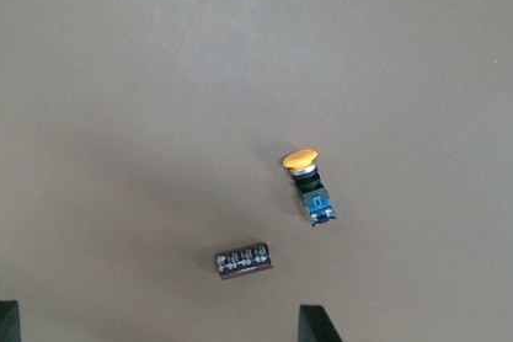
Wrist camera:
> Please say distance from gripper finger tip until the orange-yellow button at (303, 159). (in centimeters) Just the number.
37.8
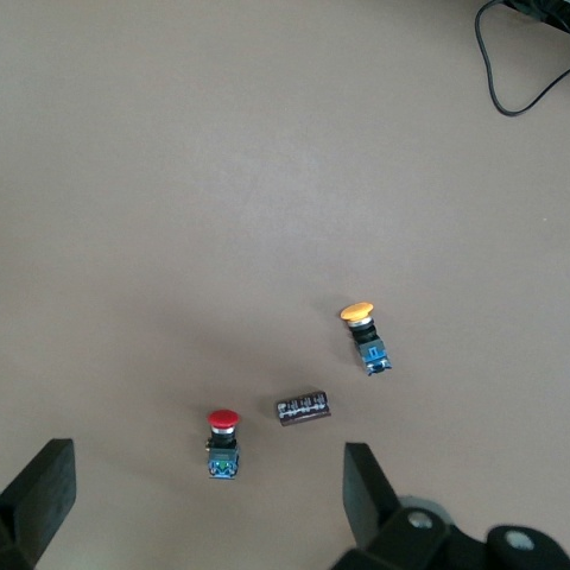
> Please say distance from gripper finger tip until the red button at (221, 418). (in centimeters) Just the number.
41.2
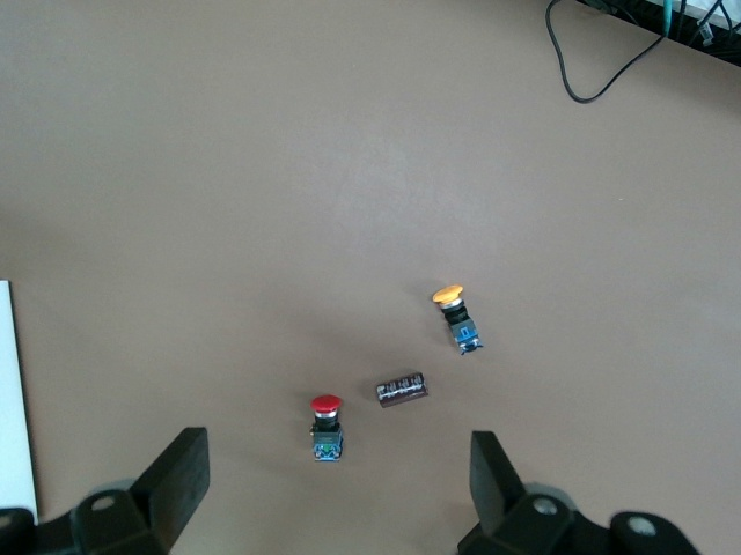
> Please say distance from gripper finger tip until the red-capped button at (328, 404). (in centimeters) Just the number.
42.0
